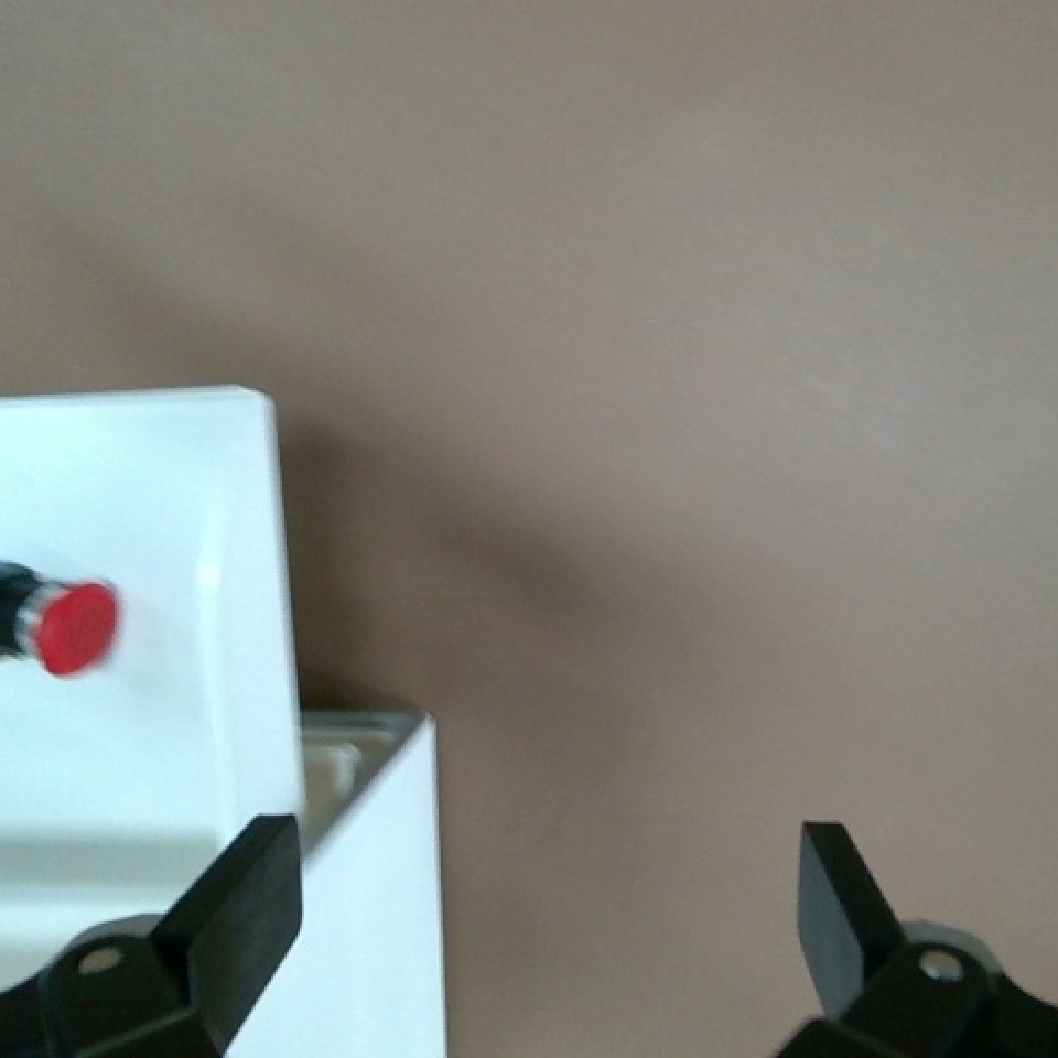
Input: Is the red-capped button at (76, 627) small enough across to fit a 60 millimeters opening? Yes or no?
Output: Yes
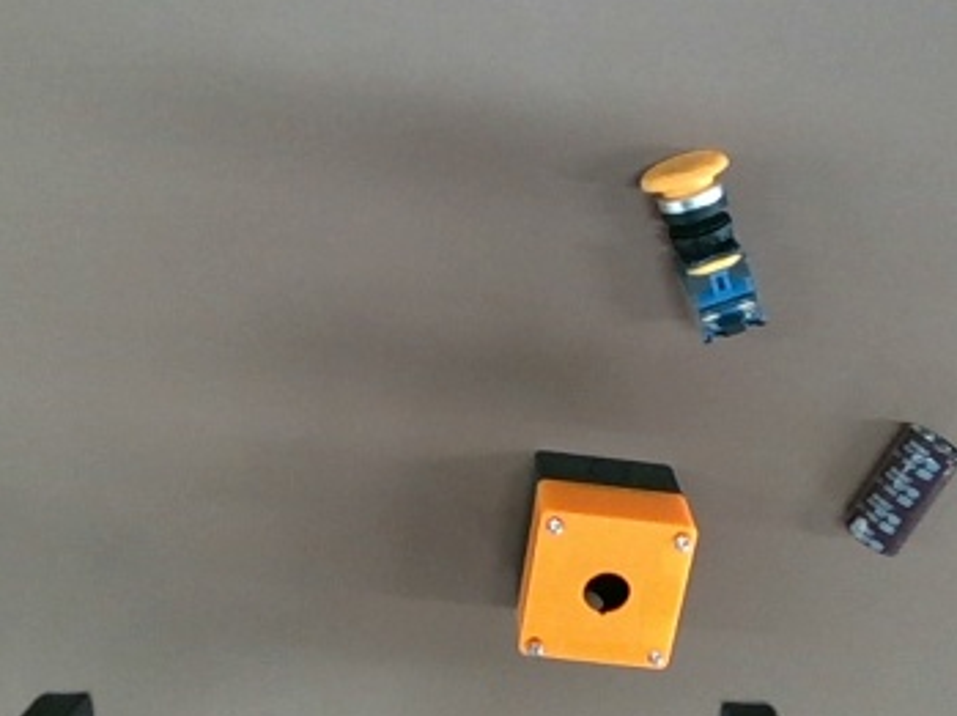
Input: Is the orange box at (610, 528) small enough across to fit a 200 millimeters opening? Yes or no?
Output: Yes
